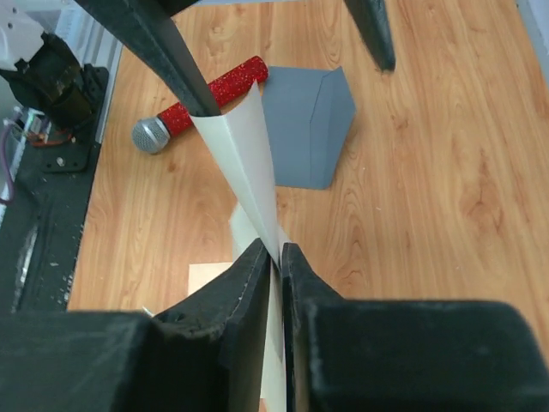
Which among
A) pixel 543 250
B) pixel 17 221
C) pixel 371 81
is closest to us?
pixel 543 250

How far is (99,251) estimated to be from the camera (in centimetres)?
50.7

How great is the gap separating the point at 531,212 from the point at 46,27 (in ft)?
2.83

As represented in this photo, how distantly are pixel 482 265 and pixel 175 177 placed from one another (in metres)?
0.44

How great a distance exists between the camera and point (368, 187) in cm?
51.6

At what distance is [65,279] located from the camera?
1.619 feet

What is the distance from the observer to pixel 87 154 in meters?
0.56

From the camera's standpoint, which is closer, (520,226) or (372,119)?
(520,226)

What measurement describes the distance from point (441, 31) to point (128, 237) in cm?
61.2

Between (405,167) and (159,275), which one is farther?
(405,167)

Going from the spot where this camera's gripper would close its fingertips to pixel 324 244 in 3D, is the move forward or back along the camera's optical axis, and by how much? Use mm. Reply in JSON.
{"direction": "forward", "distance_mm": 338}

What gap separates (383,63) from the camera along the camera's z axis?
0.505ft

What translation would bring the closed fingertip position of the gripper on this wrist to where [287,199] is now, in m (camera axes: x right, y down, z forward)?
(0.018, -0.026, 0.368)

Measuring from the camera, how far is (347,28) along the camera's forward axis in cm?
64.0

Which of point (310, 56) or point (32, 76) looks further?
point (310, 56)

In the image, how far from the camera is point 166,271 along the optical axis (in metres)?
0.49

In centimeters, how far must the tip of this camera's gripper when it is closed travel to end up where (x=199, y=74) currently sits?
8.2

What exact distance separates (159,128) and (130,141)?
0.07 m

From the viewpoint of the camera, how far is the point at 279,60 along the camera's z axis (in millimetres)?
622

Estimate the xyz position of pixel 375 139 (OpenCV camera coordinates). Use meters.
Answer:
(0.152, -0.100, 0.546)

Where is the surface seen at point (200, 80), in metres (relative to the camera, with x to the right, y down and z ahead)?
(-0.031, -0.053, 0.157)

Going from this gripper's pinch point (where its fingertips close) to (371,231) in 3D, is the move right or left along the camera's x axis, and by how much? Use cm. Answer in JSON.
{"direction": "right", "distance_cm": 12.9}

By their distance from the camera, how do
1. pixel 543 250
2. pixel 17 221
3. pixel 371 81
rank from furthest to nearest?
pixel 371 81 > pixel 17 221 > pixel 543 250

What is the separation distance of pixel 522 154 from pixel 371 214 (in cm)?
24.6

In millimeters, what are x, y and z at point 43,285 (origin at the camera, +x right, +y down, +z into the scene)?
(-302, 104, 492)

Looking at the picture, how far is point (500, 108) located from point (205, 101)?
564 millimetres

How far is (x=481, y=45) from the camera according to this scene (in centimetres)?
60.6
